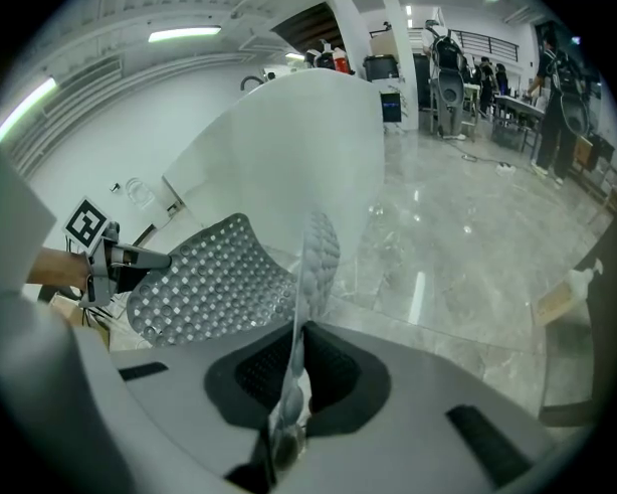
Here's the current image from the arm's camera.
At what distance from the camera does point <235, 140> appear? 329 millimeters
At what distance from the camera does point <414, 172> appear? 900 millimeters
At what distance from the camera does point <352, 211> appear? 465 millimeters
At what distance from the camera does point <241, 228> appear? 345 millimeters
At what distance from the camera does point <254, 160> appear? 358 millimeters
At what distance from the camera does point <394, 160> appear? 1098 millimeters
